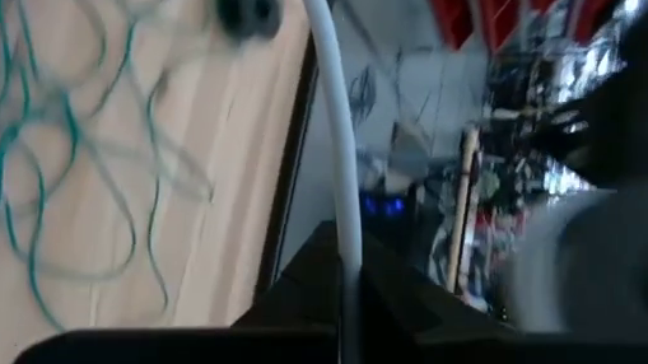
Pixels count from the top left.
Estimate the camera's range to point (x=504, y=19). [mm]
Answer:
3244mm
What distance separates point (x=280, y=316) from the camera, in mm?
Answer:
61mm
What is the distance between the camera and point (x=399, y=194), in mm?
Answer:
2630mm
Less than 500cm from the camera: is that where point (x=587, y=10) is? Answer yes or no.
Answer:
yes
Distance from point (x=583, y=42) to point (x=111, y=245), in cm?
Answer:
376.0cm
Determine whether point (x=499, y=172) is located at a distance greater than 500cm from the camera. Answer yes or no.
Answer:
no
